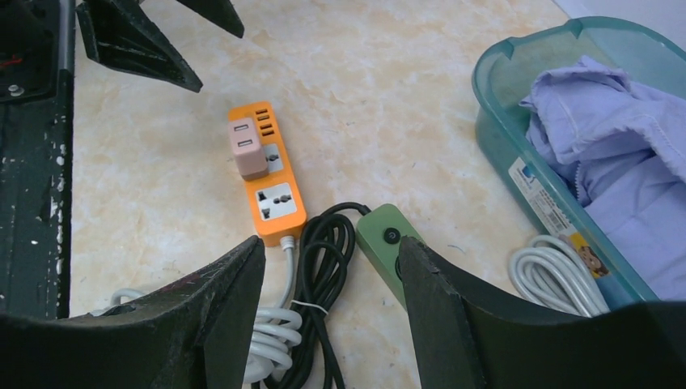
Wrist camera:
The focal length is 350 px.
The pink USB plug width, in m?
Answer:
0.024 meters.
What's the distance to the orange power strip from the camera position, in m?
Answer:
0.331 meters.
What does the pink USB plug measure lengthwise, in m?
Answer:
0.057 meters.
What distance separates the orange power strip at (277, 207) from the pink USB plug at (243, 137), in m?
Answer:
0.071 meters.
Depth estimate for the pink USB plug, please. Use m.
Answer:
0.311 meters.
